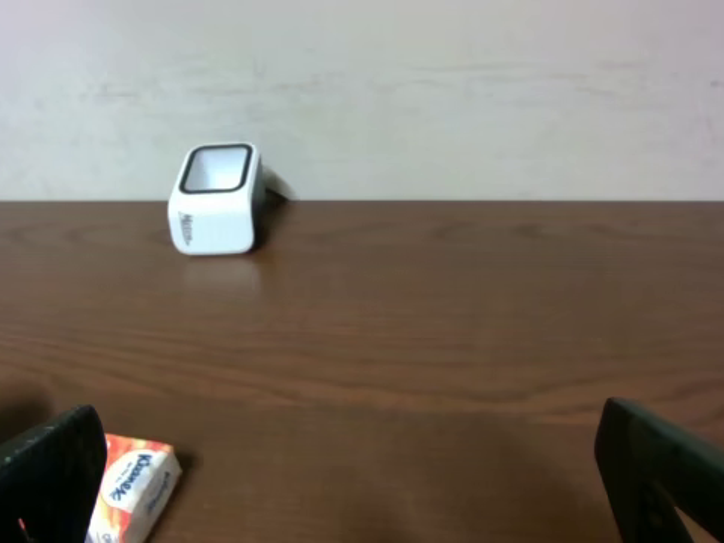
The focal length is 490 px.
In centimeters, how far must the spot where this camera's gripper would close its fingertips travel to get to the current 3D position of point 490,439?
23.0

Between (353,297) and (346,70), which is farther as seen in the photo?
(346,70)

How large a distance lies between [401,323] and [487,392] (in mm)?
95

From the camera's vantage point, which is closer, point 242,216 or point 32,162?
point 242,216

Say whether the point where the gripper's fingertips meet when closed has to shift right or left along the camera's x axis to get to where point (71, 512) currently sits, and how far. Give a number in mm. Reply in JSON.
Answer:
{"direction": "left", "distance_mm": 46}

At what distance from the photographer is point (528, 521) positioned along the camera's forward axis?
0.25 metres

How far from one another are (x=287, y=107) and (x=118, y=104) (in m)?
0.21

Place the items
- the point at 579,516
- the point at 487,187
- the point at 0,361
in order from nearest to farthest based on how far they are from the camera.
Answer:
the point at 579,516, the point at 0,361, the point at 487,187

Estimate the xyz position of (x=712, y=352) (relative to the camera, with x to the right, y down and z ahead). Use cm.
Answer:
(25.1, 5.8, 35.7)

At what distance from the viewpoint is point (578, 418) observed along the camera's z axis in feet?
1.02

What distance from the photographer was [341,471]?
28.3 centimetres

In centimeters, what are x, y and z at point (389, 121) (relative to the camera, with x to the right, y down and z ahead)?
(3.1, -17.0, 55.6)

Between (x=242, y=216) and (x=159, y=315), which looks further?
(x=242, y=216)

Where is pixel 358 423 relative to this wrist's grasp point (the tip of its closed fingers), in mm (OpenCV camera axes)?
(1, 63, 219)

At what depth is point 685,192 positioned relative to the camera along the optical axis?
1.872 feet

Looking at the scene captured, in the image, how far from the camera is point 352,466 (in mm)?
286

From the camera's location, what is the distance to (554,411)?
316mm

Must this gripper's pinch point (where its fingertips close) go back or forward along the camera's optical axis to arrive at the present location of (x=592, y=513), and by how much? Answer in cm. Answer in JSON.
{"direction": "forward", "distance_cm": 16.1}

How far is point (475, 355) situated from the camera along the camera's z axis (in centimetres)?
36.5

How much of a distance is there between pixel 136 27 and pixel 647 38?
543 mm

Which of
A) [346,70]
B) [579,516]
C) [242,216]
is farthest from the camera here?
[346,70]

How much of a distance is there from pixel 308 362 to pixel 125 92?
429 mm

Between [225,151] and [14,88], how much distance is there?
1.014 feet

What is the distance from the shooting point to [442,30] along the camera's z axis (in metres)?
0.51

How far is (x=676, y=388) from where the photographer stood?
328 mm

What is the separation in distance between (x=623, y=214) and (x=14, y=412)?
59.8 centimetres

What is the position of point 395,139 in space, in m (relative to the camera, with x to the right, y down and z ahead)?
(0.039, -0.152, 0.566)
